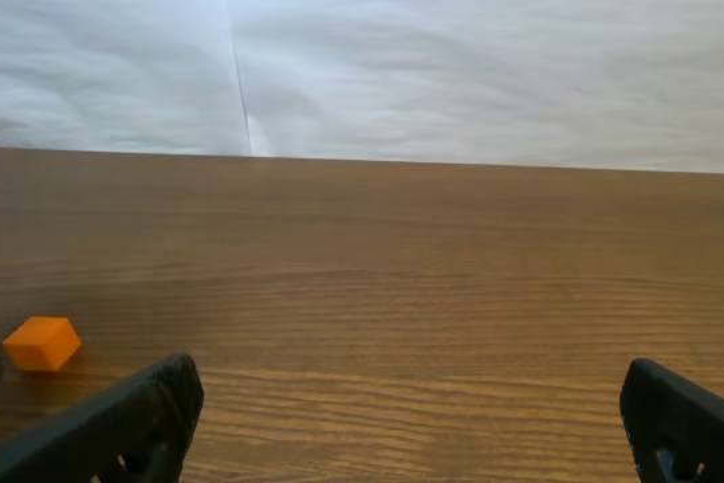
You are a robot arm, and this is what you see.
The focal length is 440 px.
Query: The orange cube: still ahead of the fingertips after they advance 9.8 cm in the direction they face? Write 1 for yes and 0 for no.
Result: 1
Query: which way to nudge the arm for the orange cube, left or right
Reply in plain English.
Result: left
